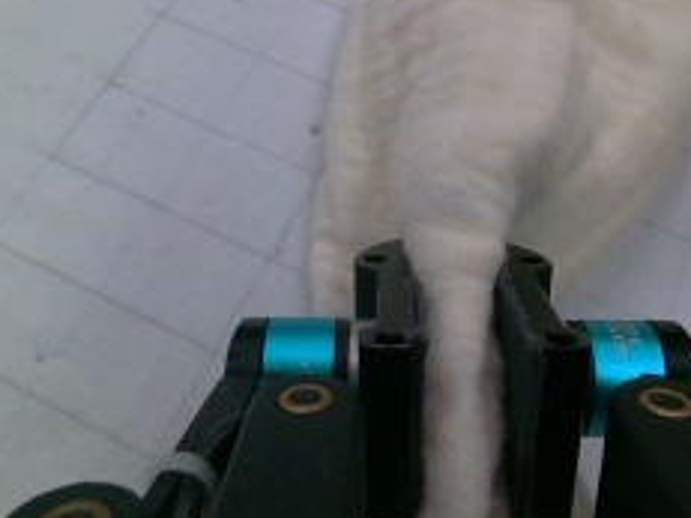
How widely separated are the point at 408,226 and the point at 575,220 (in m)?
0.030

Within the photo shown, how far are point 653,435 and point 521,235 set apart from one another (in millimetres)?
49

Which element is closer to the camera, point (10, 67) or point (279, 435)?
point (279, 435)

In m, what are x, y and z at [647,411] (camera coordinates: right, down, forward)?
(0.032, 0.016, 0.066)

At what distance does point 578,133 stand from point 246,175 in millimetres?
61

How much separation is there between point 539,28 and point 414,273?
0.054 m

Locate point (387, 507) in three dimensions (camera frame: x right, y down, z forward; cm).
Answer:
(0.5, 3.2, 8.2)

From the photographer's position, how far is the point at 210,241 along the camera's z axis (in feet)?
0.393

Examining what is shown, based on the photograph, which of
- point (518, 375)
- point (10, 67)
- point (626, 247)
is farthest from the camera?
point (10, 67)

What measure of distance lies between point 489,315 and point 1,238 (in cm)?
8.8

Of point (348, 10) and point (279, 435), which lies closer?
point (279, 435)

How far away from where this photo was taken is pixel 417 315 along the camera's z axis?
8.7 cm

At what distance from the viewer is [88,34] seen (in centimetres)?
13.7

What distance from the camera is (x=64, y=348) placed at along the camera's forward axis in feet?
0.368

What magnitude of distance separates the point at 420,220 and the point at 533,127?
2.3 centimetres

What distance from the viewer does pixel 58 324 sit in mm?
114

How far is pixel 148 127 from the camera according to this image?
129 millimetres

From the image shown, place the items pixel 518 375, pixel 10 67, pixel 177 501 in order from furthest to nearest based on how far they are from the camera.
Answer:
pixel 10 67, pixel 518 375, pixel 177 501

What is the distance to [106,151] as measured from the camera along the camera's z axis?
0.127 metres

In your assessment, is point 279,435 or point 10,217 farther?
point 10,217

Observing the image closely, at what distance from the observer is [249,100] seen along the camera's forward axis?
0.433 ft

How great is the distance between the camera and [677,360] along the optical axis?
7.5 centimetres

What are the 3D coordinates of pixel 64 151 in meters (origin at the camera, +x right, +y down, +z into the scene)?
(-0.054, -0.021, 0.127)
